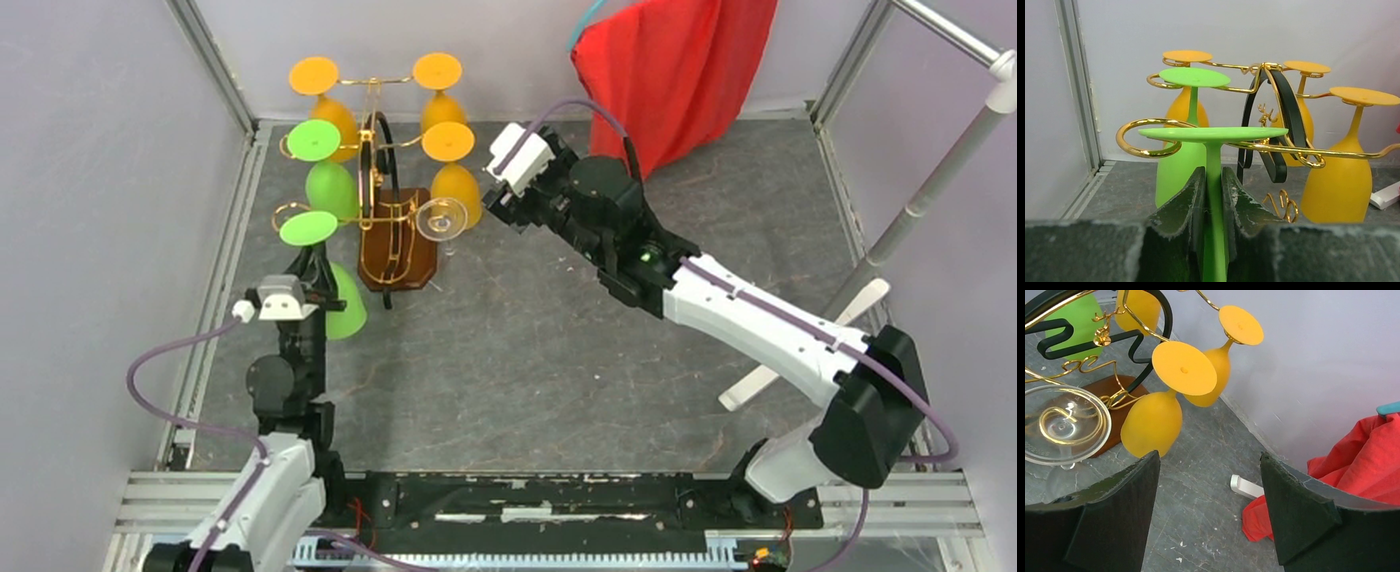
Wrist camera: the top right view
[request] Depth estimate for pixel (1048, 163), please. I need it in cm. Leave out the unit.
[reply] 51.0
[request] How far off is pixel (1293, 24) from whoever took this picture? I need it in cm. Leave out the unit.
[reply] 53.0
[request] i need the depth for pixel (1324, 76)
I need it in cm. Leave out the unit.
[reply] 57.1
